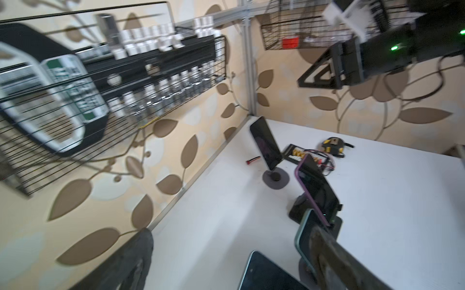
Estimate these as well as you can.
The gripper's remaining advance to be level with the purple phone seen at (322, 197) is 208 mm.
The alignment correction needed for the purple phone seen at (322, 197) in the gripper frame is 203 mm right and 173 mm down.
